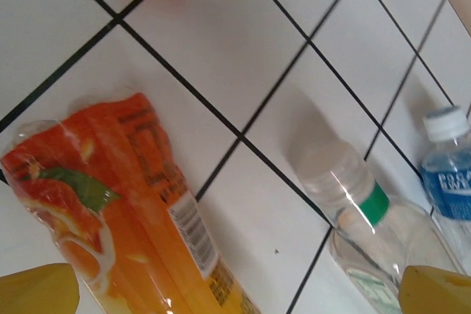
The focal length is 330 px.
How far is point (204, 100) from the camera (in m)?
0.204
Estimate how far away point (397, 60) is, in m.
0.304
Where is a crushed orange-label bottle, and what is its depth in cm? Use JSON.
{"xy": [99, 177], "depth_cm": 11.4}
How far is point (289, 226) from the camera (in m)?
0.227
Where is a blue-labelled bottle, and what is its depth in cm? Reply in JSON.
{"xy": [462, 165], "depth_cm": 26.0}
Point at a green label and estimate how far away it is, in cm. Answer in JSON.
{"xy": [374, 206], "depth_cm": 19.9}
